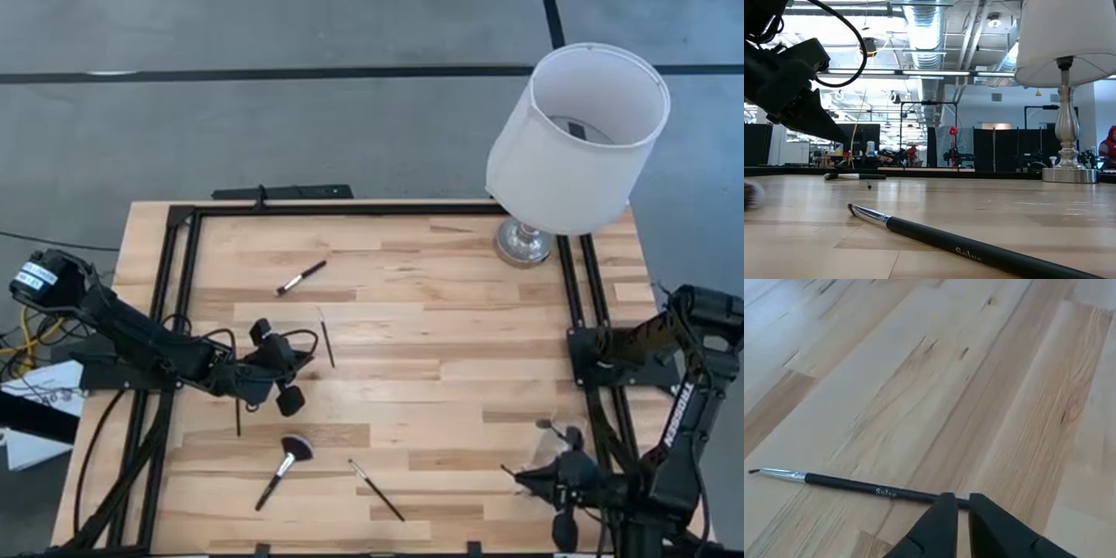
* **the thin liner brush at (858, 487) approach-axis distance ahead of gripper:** 73mm
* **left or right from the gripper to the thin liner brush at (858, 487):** left
